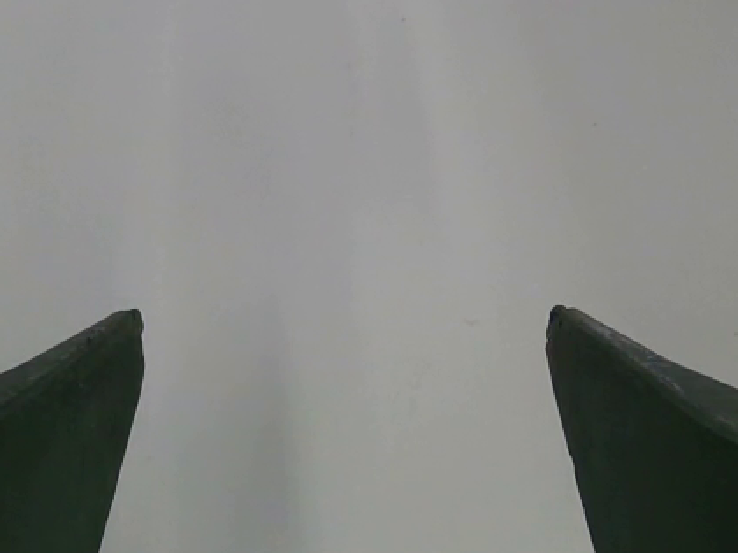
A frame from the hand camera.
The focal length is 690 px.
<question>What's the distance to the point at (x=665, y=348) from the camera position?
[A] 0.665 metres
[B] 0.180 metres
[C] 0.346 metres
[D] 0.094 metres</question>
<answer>C</answer>
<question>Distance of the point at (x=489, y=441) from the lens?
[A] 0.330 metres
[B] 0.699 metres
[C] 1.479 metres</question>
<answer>A</answer>
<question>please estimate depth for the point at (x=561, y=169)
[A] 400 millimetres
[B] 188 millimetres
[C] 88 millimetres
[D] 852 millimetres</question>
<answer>A</answer>
